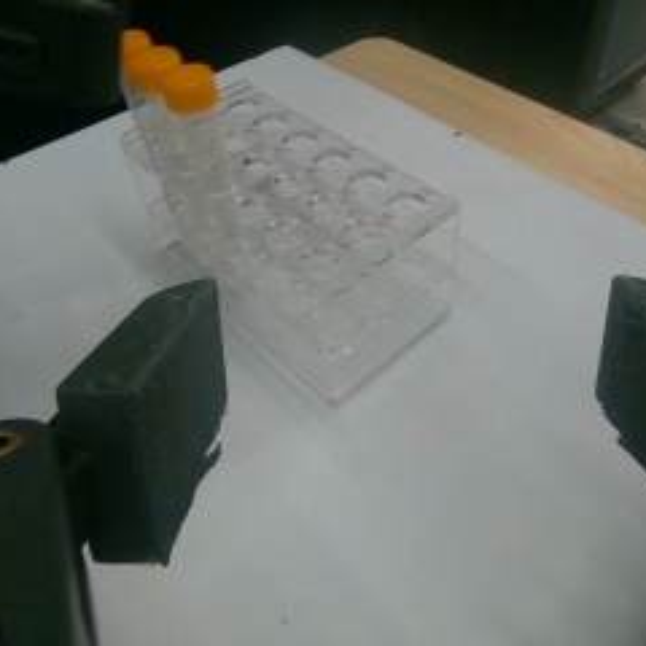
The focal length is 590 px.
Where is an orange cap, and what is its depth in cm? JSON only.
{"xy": [192, 92], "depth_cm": 22.1}
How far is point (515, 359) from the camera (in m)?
0.283
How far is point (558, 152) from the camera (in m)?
0.429
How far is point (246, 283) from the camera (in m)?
0.292
